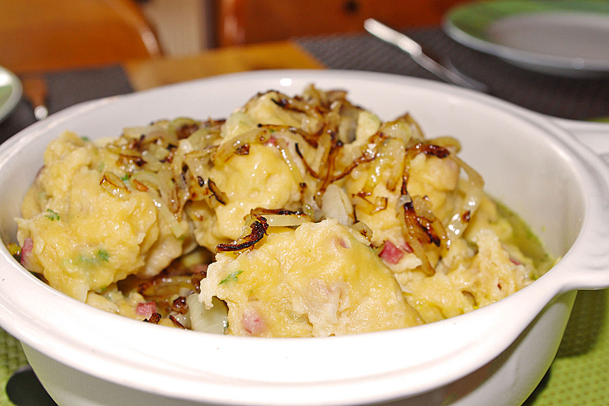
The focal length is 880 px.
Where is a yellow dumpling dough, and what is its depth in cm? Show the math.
Location: (308, 286)
Edges: (203, 280), (399, 290)
Size in pixels = √((399 - 203)² + (290 - 280)²) = 196 px
True size ≈ 7.0 cm
Distance = focal length × true size / size in pixels = 880 × 7.0 / 196 = 31.4 cm
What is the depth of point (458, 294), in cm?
35.6
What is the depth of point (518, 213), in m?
0.432
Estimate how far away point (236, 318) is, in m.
0.312
